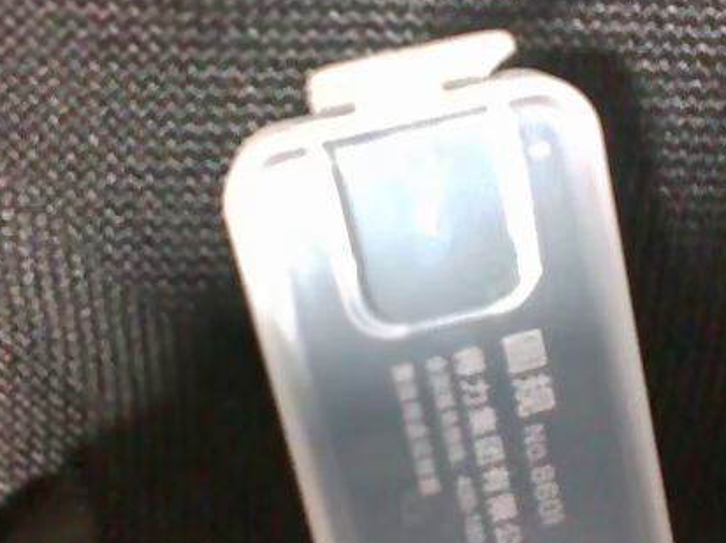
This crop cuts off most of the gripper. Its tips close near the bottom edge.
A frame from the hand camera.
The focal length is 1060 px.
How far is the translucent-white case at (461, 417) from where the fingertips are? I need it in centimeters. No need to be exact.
That's about 3 centimeters.
